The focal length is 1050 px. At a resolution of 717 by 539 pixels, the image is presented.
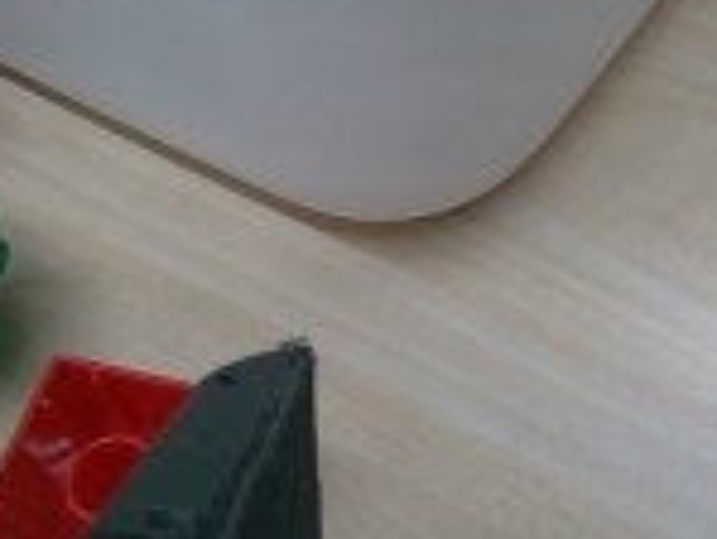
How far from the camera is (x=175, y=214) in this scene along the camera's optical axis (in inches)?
7.93

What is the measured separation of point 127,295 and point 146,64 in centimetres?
4.2

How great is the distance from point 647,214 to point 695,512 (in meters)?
0.057

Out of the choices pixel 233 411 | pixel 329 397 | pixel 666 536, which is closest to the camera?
pixel 233 411

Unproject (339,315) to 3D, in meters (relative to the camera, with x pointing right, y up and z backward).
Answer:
(-0.003, -0.008, -0.183)

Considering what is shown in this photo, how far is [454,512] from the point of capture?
15.8 centimetres

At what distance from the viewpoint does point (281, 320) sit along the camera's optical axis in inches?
7.25

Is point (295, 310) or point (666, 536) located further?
point (295, 310)

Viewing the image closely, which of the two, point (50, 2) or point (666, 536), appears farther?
point (50, 2)

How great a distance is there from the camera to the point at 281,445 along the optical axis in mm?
83

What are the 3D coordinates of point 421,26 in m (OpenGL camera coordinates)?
(0.009, 0.032, -0.143)

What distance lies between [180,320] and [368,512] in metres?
0.051

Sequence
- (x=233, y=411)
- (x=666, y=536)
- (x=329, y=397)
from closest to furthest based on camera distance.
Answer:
(x=233, y=411) → (x=666, y=536) → (x=329, y=397)

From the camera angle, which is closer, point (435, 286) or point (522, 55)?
point (522, 55)

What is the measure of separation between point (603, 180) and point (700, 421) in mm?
51

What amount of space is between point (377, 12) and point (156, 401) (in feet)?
0.209

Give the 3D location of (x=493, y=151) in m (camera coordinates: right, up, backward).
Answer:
(0.022, 0.019, -0.169)

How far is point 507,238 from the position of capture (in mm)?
186

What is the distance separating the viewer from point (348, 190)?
6.78 inches

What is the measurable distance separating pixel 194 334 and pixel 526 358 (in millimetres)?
58

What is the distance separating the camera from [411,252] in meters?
0.187

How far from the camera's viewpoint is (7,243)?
185mm

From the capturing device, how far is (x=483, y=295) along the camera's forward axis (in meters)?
0.180
